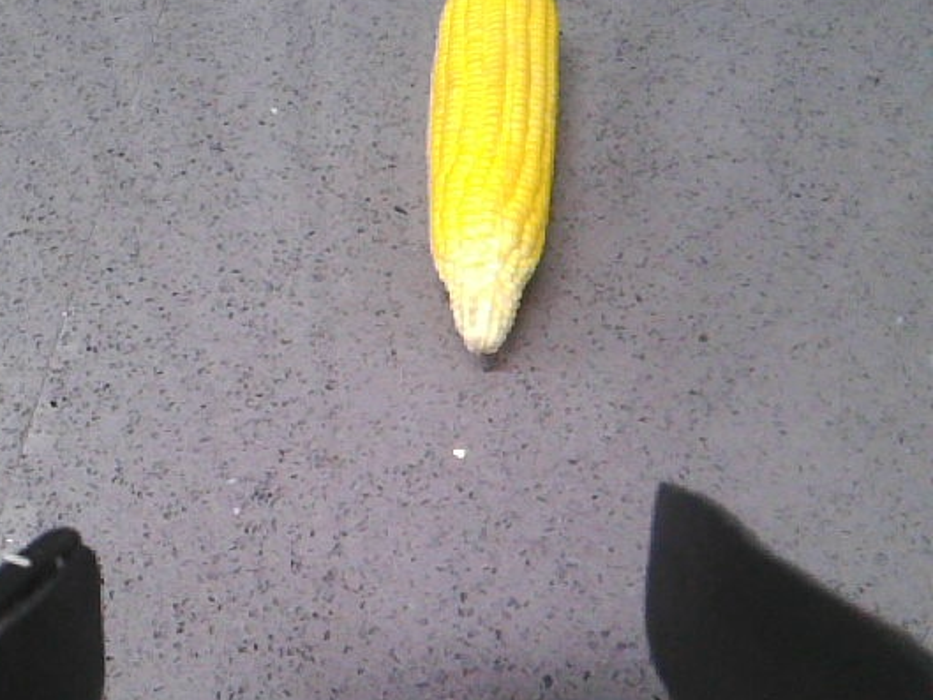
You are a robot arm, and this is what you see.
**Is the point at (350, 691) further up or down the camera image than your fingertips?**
down

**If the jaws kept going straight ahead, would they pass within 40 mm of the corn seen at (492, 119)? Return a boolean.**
false

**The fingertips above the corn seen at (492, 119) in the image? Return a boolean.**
false

